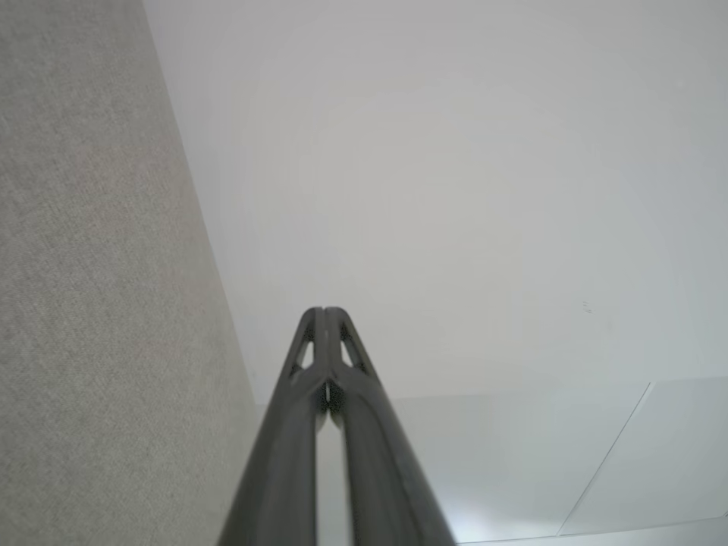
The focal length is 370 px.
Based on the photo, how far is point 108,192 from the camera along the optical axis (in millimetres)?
222

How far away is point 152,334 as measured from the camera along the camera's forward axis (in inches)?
10.29

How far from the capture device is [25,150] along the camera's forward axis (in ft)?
0.526

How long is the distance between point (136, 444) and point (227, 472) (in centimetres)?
19.4

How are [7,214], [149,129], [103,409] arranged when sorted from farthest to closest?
[149,129] > [103,409] > [7,214]

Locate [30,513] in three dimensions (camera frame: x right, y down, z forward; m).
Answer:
(-0.153, 0.112, 0.154)

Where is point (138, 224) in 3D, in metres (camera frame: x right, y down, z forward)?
(-0.164, -0.036, 0.255)

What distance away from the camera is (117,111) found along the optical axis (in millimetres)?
240

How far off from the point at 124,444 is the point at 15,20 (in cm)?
24.4

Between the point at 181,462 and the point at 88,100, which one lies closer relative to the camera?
the point at 88,100

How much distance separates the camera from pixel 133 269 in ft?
0.797

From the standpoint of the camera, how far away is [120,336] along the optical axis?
0.224 m

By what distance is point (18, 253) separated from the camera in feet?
0.507

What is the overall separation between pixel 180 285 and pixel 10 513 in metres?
0.197

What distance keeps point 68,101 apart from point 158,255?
0.406 ft

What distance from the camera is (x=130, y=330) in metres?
0.235

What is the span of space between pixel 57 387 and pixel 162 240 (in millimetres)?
146

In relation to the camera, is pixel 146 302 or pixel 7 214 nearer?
pixel 7 214

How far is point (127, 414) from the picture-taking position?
227mm

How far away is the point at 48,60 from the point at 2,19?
2.9cm

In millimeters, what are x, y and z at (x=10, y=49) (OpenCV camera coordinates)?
(-170, -108, 153)

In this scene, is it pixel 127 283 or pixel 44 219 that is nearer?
pixel 44 219

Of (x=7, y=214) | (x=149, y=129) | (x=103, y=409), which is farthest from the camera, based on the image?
(x=149, y=129)
